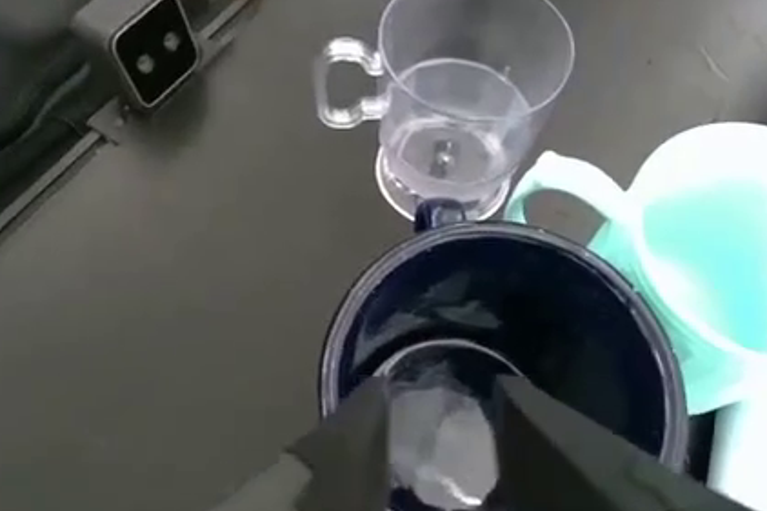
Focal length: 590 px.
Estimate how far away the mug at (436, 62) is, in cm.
23.3
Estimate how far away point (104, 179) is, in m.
0.282
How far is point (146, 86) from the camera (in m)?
0.286
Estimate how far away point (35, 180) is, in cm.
28.0
